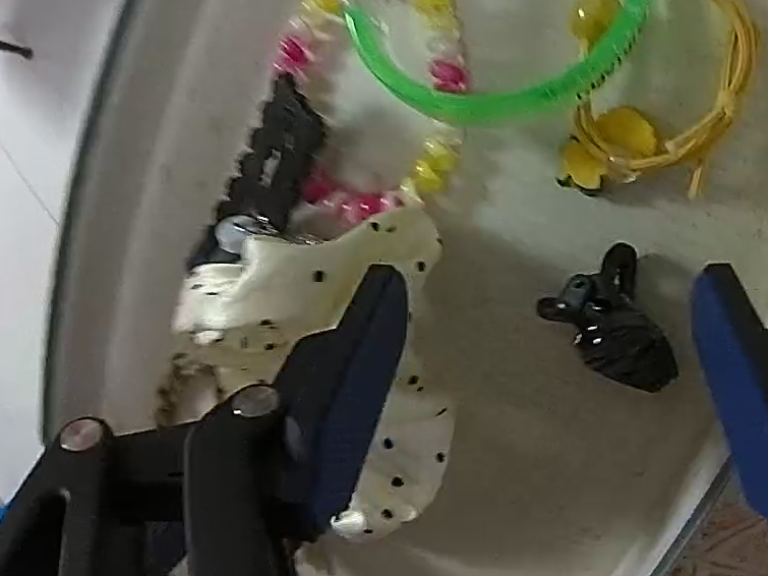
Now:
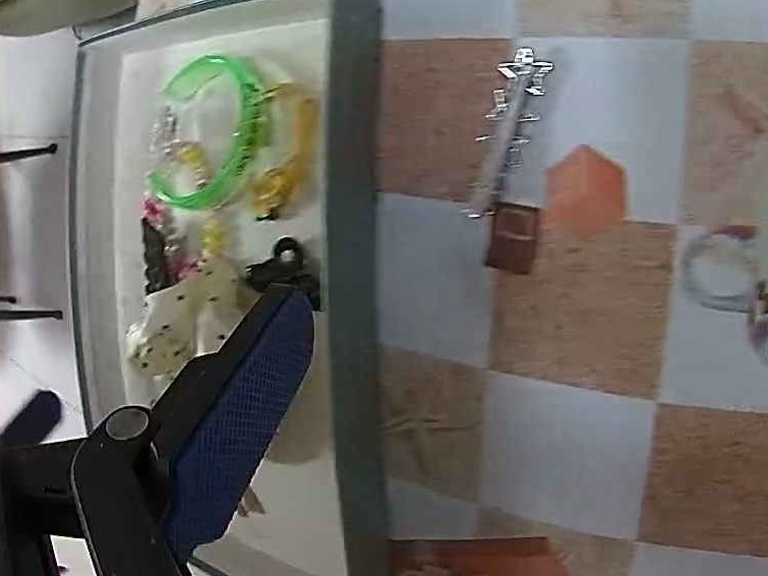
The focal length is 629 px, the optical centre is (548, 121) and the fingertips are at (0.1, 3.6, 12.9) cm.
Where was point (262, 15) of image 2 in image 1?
out of view
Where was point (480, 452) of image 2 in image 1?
out of view
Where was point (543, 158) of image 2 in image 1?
out of view
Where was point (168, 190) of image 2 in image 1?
[372, 45]
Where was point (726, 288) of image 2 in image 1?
out of view
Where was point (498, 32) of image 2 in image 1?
out of view
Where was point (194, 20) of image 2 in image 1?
out of view
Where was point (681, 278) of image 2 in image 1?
out of view
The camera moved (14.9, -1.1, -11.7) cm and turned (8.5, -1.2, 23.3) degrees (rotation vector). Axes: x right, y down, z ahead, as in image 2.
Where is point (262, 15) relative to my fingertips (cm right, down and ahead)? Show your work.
Same point in image 1: out of view, so can't triangulate
Depth ≈ 26.9 cm
Right of the camera ≈ -13.3 cm
Down from the camera ≈ -5.0 cm
Offset = (right, down, depth) − fingertips = (-13.3, -5.0, 26.9) − (0.1, 3.6, 12.9) = (-13.4, -8.6, 14.0) cm
Between the fingers? no
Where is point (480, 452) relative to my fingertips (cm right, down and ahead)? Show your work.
Same point in image 1: out of view, so can't triangulate
Depth ≈ 22.6 cm
Right of the camera ≈ -2.7 cm
Down from the camera ≈ 13.2 cm
Offset = (right, down, depth) − fingertips = (-2.7, 13.2, 22.6) − (0.1, 3.6, 12.9) = (-2.8, 9.6, 9.7) cm
Between the fingers? no
